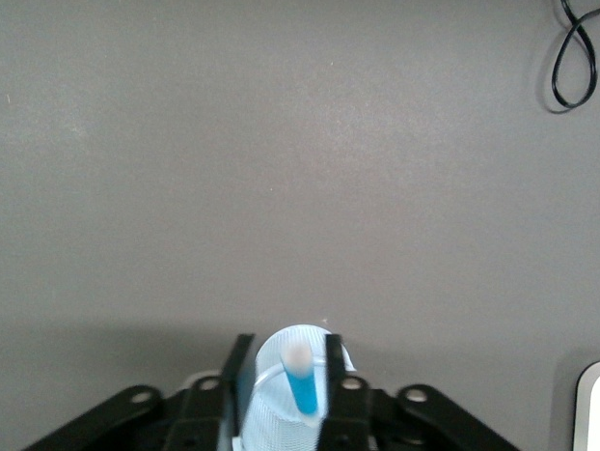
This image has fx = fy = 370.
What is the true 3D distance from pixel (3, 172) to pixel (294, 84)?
Measured in 3D, the distance from pixel (3, 172) to pixel (294, 84) is 24.4 cm.
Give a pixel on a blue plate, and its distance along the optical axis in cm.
I don't see the blue plate anywhere in the frame.
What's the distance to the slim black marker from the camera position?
I can't see the slim black marker here.
